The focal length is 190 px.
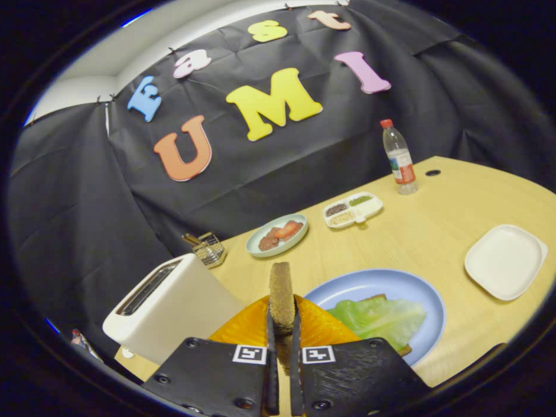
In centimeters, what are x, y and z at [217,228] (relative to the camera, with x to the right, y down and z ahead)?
(-30.7, 11.6, 92.0)

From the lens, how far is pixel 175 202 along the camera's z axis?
0.884 metres

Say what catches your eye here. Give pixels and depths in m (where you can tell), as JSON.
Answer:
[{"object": "round pale-blue plate", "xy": [427, 296], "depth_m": 0.140}, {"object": "pale green lettuce leaf", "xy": [380, 316]}, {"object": "white square tray", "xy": [505, 261]}, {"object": "white box-shaped toaster", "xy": [167, 308], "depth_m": 0.158}, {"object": "light wooden table", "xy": [439, 231], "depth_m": 0.253}]

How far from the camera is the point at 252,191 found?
0.850m

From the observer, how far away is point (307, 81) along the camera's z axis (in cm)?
66.0

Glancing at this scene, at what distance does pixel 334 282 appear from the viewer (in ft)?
0.838

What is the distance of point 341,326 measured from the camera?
0.084m

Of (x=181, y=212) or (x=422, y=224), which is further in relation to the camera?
(x=181, y=212)

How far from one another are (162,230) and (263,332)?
41.29 inches

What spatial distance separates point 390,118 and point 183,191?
107.0 centimetres

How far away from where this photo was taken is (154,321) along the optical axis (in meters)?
0.129

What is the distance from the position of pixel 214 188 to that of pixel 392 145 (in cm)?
75.3

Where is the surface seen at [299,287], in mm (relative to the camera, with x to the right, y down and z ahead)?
(37, 168, 324)

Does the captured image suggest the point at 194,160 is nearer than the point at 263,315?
No

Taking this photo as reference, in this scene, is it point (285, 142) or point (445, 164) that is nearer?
point (445, 164)

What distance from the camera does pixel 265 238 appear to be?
0.593 metres

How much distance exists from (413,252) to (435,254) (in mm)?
44

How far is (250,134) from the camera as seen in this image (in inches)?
30.53
